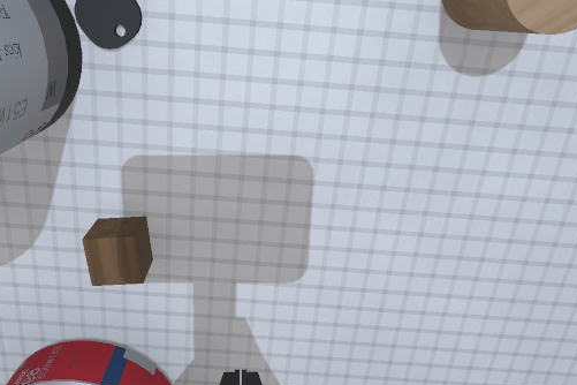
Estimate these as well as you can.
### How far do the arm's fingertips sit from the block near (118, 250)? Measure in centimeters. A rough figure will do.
Approximately 8 centimeters.

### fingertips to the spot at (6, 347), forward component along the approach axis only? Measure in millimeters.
Approximately 84 millimeters.

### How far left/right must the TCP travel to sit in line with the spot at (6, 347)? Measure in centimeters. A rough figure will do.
11 centimeters to the left.

